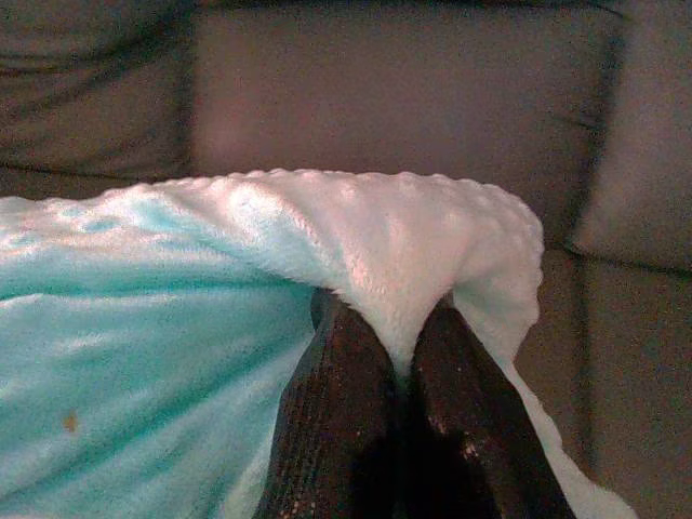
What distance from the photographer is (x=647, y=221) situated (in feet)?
1.492

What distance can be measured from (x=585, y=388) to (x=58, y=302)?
1.313 feet

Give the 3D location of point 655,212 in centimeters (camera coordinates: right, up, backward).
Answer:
(31.9, 4.6, -44.8)

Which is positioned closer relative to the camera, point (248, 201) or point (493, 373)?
point (493, 373)

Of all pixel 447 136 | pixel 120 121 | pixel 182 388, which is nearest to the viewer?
pixel 182 388

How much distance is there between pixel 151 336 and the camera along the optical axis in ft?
0.316

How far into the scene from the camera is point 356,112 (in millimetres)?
510

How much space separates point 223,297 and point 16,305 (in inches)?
1.69

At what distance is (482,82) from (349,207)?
0.442 m

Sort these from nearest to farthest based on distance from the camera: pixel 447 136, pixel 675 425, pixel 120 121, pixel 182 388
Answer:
1. pixel 182 388
2. pixel 675 425
3. pixel 447 136
4. pixel 120 121

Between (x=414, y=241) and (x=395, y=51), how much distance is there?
466 mm

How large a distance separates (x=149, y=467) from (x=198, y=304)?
0.113ft

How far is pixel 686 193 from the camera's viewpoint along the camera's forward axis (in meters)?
0.431

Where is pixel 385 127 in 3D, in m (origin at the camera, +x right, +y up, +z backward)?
(0.043, 0.150, -0.505)

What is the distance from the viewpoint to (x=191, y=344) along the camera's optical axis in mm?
98

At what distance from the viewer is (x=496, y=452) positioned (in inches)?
2.25

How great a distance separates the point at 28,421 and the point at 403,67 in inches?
19.27

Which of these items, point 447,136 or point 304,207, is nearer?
point 304,207

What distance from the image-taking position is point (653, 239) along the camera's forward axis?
0.458 metres

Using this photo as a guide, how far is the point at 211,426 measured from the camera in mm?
91

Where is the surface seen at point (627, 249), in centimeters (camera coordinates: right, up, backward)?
(30.7, 0.8, -47.4)

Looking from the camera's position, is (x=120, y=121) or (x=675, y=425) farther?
(x=120, y=121)

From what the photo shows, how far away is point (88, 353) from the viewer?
3.62 inches
